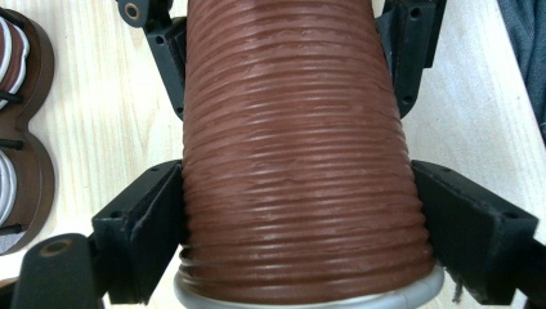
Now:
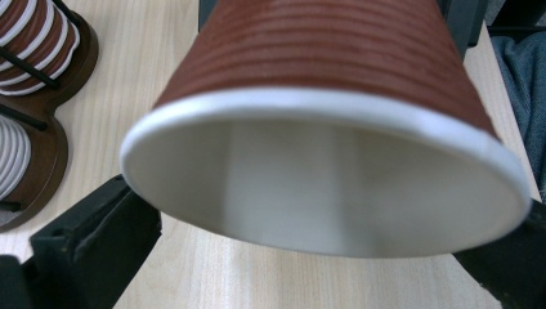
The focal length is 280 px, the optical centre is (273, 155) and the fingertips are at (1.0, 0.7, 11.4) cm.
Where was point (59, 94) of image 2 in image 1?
[26, 108]
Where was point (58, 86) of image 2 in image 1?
[22, 100]
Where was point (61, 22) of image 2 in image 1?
[1, 29]
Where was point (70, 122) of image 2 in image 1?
[46, 135]
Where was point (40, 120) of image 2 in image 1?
[14, 139]
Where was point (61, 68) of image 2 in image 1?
[18, 80]
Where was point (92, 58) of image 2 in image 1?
[47, 61]
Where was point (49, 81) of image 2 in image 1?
[11, 97]
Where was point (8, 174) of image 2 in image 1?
[0, 200]
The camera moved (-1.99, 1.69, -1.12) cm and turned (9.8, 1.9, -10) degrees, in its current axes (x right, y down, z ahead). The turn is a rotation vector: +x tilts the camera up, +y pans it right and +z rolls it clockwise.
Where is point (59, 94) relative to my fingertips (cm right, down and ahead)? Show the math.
Same point in image 1: (26, 108)
Lens distortion: small
Without the rotation = (26, 108) rotated by (-9.8, -1.9, 10) degrees = (24, 113)
Disparity in x = 24 − 59 = -35 px
Pixels from centre = 24 − 273 = -249 px
Depth = (focal length × move right − pixels from centre × move ahead) / disparity = (280 × (-1.99) − (-249) × (-1.12)) / (-35) = (-557.2 − 278.88) / (-35) = -836.08 / (-35) = 23.9 cm
Right of the camera = (x − centre x) × depth / focal length = (59 − 273) × 23.9 / 280 = -18.3 cm
Down from the camera = (y − centre y) × depth / focal length = (94 − 155) × 23.9 / 280 = -5.2 cm
Offset = (right, down, depth) − fingertips = (-18.3, -5.2, 23.9) − (1.0, 0.7, 11.4) = (-19.3, -5.9, 12.5) cm
Between the fingers? no
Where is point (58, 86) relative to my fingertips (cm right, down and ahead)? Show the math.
Same point in image 1: (22, 100)
Lens distortion: small
Without the rotation = (22, 100) rotated by (-9.8, -1.9, 10) degrees = (23, 104)
Disparity in x = 23 − 58 = -35 px
Pixels from centre = 23 − 273 = -250 px
Depth = (focal length × move right − pixels from centre × move ahead) / disparity = (280 × (-1.99) − (-250) × (-1.12)) / (-35) = (-557.2 − 280) / (-35) = -837.2 / (-35) = 23.9 cm
Right of the camera = (x − centre x) × depth / focal length = (58 − 273) × 23.9 / 280 = -18.4 cm
Down from the camera = (y − centre y) × depth / focal length = (86 − 155) × 23.9 / 280 = -5.9 cm
Offset = (right, down, depth) − fingertips = (-18.4, -5.9, 23.9) − (1.0, 0.7, 11.4) = (-19.4, -6.6, 12.5) cm
Between the fingers? no
